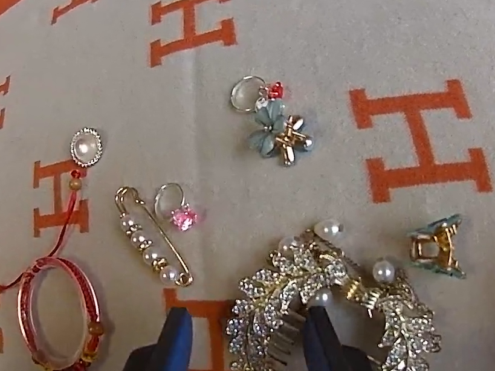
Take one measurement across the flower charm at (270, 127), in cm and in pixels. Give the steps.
Physical size: about 2.1 cm
Edge pixels: (254, 114), (297, 149)
Apparent size = sqrt((297 - 254)^2 + (149 - 114)^2) = 55 px
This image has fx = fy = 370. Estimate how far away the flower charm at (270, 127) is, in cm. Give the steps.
Distance = focal length * physical size / apparent size = 370 * 2.1 / 55 = 14.1 cm
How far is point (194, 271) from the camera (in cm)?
14.5
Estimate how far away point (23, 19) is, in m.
0.224
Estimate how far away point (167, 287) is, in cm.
14.9
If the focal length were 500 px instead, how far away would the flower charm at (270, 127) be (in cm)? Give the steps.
Distance = focal length * physical size / apparent size = 500 * 2.1 / 55 = 19.1 cm
